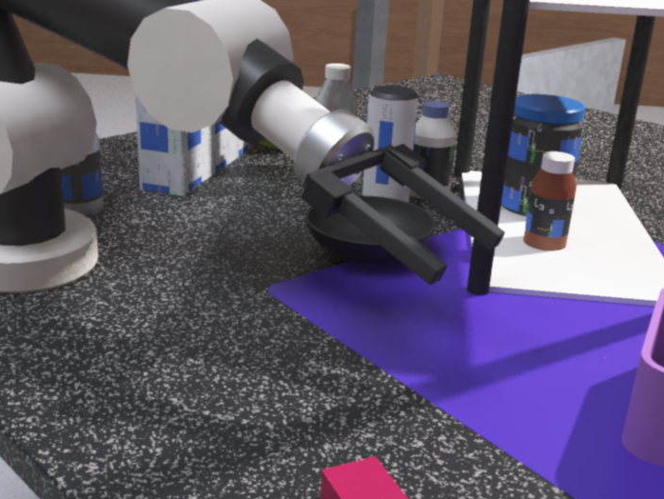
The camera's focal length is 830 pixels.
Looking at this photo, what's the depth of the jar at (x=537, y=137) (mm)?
886 millimetres
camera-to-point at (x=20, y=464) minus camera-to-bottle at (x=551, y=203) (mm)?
-288 millimetres
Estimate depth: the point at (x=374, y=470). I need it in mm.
494 millimetres
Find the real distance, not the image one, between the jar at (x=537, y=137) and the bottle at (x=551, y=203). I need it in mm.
97 millimetres
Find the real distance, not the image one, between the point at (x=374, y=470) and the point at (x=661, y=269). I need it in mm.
451 millimetres
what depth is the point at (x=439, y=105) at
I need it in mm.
958 millimetres
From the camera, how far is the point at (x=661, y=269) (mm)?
816 millimetres
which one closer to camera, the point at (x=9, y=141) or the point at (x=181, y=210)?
the point at (x=9, y=141)
